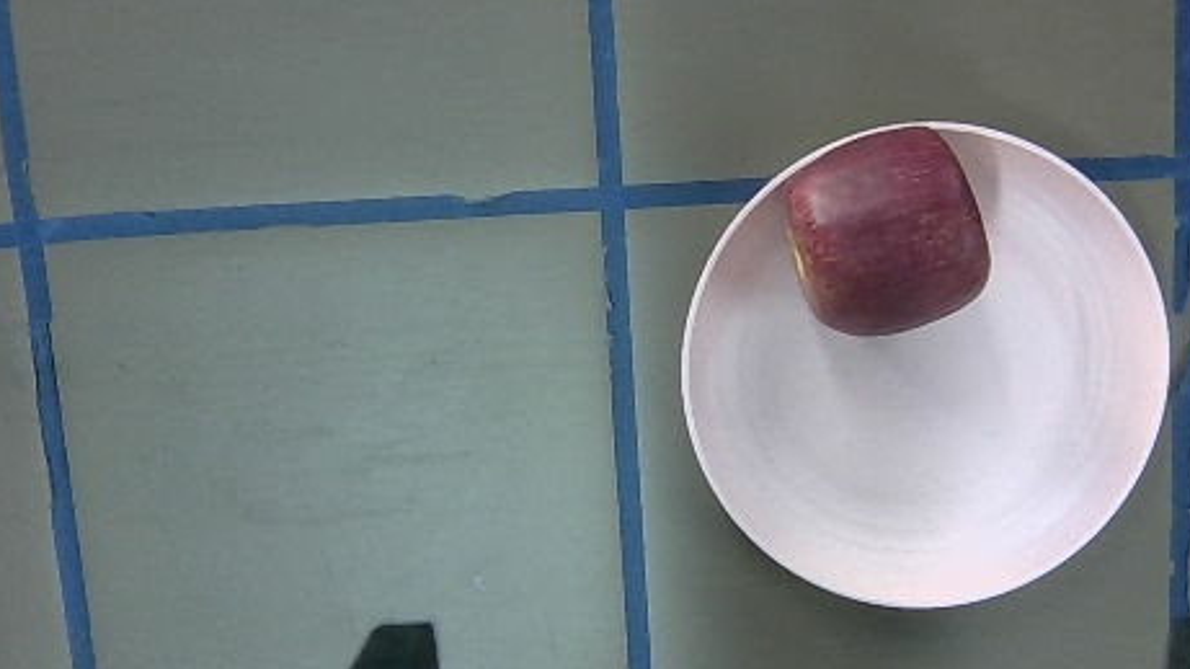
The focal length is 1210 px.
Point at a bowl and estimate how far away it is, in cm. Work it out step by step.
Position in the image: (917, 468)
Endpoints: (682, 365), (1168, 365)
Apparent size = 1168 - 682 = 486 px
True size ≈ 19.6 cm
Depth = focal length · true size / apparent size = 1210 · 19.6 / 486 = 48.8 cm
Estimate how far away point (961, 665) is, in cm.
53.2
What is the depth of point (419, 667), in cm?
13.5
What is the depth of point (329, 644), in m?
0.522
